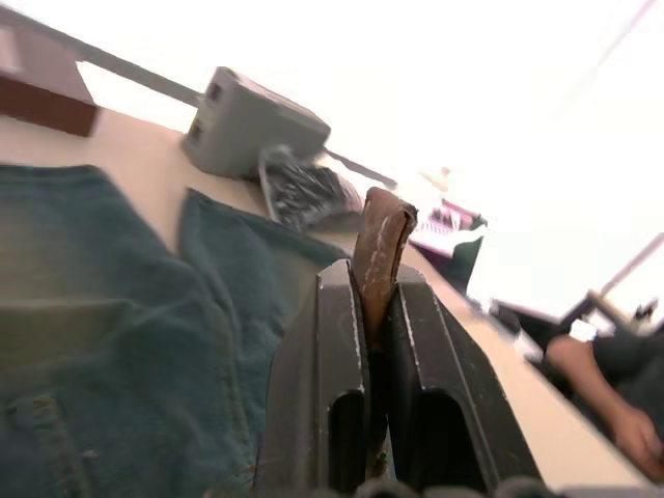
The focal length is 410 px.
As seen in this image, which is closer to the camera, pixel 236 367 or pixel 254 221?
pixel 236 367

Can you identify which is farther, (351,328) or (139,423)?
(139,423)

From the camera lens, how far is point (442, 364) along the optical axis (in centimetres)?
6.2

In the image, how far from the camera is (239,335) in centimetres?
28.2

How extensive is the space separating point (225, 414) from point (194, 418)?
1.9 centimetres

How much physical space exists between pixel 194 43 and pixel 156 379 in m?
0.572

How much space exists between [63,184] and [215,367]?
18.8 cm

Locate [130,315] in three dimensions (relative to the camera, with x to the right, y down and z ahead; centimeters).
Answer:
(-11.8, 4.0, 23.9)

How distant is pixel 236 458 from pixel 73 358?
98mm

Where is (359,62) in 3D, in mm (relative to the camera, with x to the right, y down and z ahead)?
(57, -377, 831)

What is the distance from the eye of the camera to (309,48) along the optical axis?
74.9cm

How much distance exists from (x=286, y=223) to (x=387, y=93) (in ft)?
1.872

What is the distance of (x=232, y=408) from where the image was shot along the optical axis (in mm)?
239

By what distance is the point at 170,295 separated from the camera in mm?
268

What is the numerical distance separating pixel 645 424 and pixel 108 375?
1.024 metres

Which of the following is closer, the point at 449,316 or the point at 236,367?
the point at 449,316

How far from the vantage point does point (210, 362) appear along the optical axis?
0.250 metres

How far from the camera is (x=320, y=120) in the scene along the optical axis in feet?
1.866

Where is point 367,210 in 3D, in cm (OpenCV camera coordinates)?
(0.7, -0.8, 8.2)

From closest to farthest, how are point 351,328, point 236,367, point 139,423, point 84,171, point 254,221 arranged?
point 351,328 → point 139,423 → point 236,367 → point 84,171 → point 254,221

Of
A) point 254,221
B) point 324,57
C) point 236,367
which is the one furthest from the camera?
point 324,57

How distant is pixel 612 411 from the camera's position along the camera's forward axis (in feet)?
2.832

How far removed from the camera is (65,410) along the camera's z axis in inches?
7.43
